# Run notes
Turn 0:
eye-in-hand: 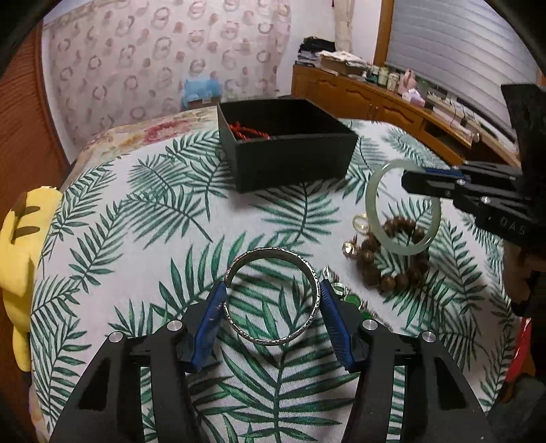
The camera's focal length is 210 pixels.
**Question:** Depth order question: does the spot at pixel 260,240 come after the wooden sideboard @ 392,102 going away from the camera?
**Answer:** no

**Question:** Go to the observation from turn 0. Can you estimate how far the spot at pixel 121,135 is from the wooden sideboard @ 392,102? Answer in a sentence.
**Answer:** The direct distance between the wooden sideboard @ 392,102 and the spot at pixel 121,135 works out to 170.4 centimetres.

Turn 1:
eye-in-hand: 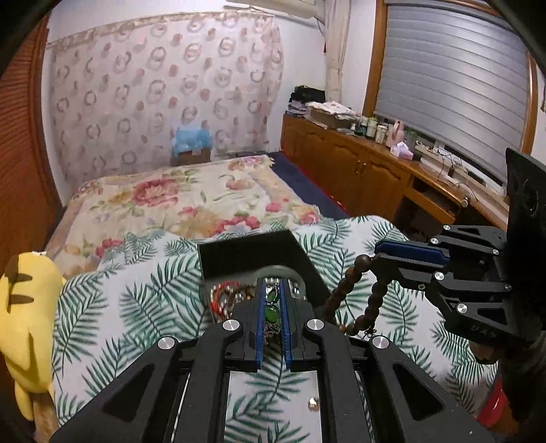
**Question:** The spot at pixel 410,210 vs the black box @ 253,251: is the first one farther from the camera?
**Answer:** yes

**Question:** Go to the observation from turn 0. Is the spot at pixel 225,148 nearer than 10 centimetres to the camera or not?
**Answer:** no

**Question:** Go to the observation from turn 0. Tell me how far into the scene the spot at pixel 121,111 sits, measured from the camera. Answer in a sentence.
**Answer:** The range from the camera to the spot at pixel 121,111 is 130.0 centimetres.

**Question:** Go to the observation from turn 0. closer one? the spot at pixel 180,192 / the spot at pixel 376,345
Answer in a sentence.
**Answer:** Comparing the spot at pixel 180,192 and the spot at pixel 376,345, the smaller distance from the camera belongs to the spot at pixel 376,345.

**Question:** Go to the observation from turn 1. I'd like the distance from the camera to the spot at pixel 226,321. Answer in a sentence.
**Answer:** The camera sees the spot at pixel 226,321 at a depth of 8.1 centimetres.

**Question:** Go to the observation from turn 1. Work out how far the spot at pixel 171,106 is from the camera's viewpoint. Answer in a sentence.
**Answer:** The spot at pixel 171,106 appears at a camera distance of 147.0 centimetres.

